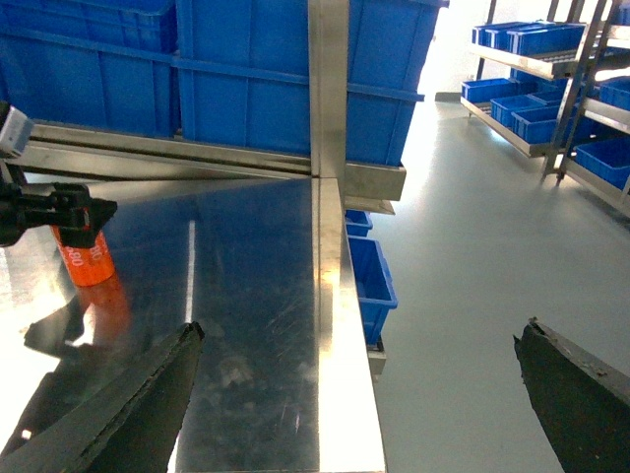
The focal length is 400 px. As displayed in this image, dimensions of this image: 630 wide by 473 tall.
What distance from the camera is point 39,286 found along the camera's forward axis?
0.464 metres

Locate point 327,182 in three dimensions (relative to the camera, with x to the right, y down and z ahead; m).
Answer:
(0.013, -0.118, 0.739)

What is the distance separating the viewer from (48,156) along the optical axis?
28.82 inches

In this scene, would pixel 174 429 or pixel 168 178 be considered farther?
pixel 168 178

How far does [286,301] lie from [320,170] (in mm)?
370

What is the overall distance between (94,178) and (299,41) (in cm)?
46.8

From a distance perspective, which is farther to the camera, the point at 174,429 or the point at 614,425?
the point at 174,429

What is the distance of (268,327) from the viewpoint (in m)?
0.409

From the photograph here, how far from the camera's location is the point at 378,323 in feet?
3.635

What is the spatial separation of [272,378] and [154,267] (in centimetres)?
24.2

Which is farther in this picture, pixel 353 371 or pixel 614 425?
pixel 353 371

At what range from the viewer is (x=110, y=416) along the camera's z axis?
0.071 m

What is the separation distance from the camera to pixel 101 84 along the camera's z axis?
0.789 meters

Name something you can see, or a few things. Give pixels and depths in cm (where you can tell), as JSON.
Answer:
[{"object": "steel frame post", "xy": [327, 89], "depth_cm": 67.1}, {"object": "grey floor", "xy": [472, 247]}]

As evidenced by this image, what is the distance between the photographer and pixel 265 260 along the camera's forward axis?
20.44 inches

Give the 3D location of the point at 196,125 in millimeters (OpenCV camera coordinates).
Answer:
(-247, -240, 788)

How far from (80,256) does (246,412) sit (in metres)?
0.272

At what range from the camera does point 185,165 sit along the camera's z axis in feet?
2.467
